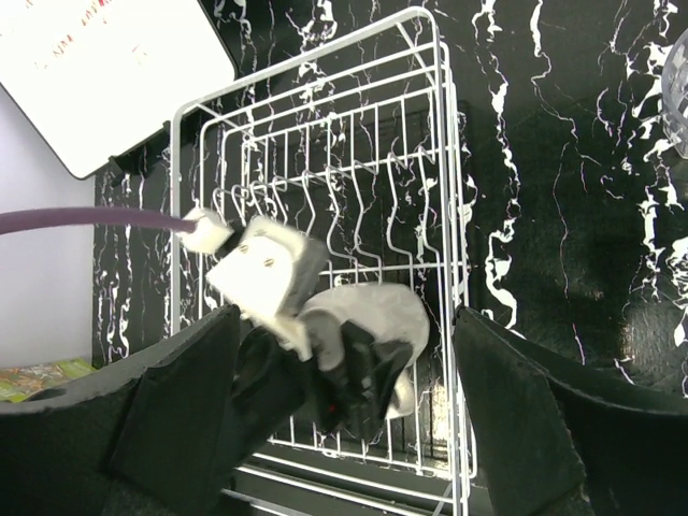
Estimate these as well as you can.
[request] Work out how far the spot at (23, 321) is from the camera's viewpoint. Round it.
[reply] Approx. 27 in.
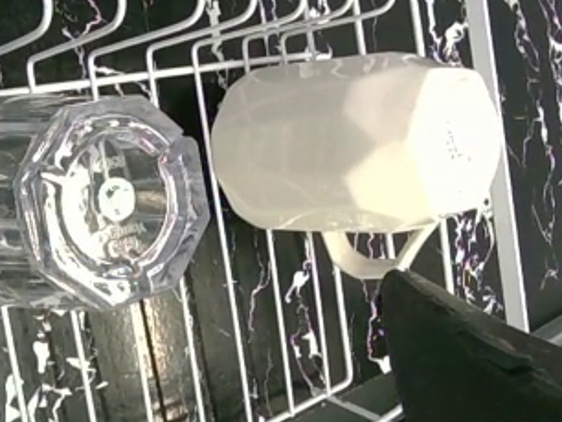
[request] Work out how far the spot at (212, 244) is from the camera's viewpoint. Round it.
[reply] Approx. 15 in.
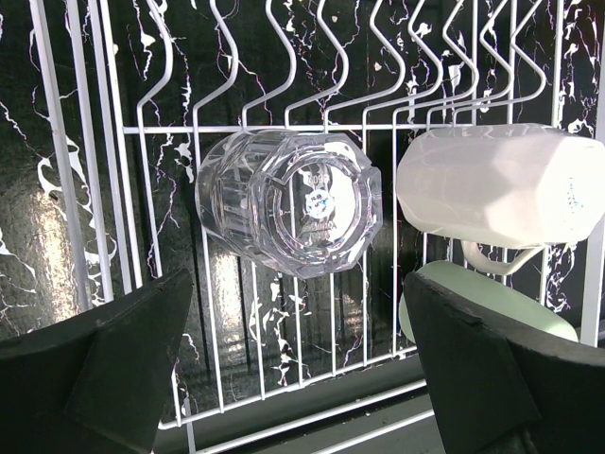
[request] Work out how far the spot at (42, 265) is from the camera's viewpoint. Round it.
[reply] Approx. 9 in.
